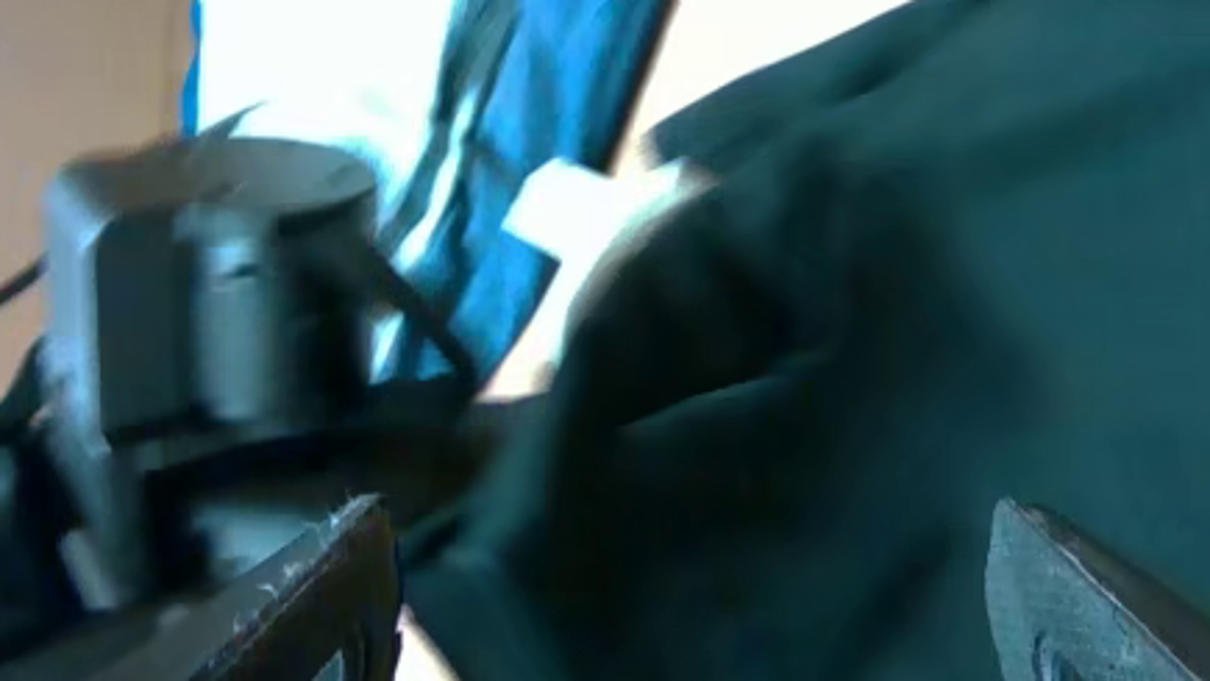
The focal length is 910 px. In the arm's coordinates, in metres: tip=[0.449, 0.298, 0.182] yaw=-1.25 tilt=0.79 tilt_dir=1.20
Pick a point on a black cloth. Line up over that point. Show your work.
Black cloth: at (1116, 265)
Spot straight below the gripper: (1150, 367)
Error right in the image: about -0.009 m
Error up in the image: about 0.027 m
Image right, in the arm's axes = (cos(yaw), sin(yaw)) = (cos(-1.25), sin(-1.25)) = (0.315, -0.949)
Image up, in the arm's axes = (-sin(yaw), cos(yaw)) = (0.949, 0.315)
Move = error right * image right + error up * image up = -0.009 * (0.315, -0.949) + 0.027 * (0.949, 0.315) = (0.023, 0.017) m
New position = tip + move = (0.449, 0.298) + (0.023, 0.017) = (0.472, 0.315) m
Length of the move = sqrt(0.023^2 + 0.017^2) = 0.029 m
Lined up to begin with (within 0.02 m)? 0.029 >= 0.02, so no
